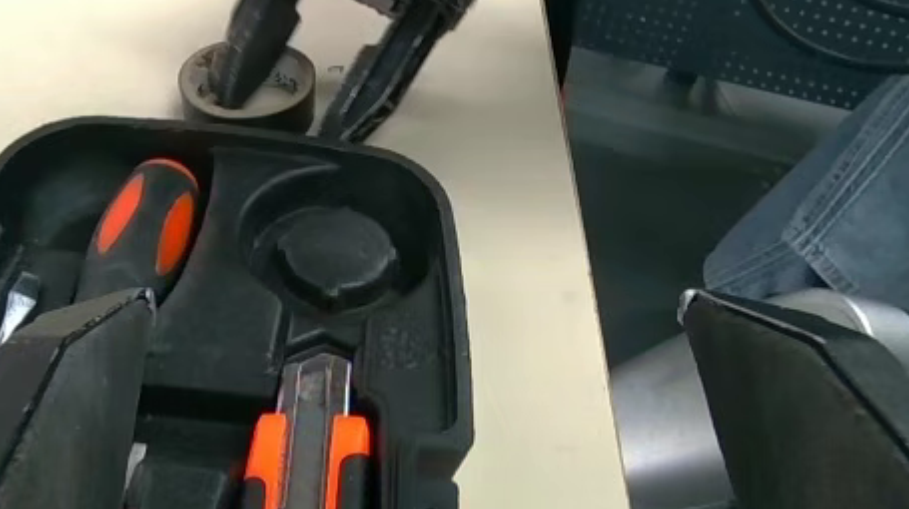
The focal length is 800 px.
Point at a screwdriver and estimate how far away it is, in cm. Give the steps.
Pixel: (138, 250)
Edge pixels: (99, 222), (186, 251)
Size in pixels = √((186 − 99)² + (251 − 222)²) = 92 px
Real size ≈ 2.6 cm
Distance = focal length × real size ÷ size in pixels = 800 × 2.6 ÷ 92 = 22.6 cm
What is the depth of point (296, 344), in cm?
21.2
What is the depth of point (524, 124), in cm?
30.4
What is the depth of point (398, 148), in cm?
28.8
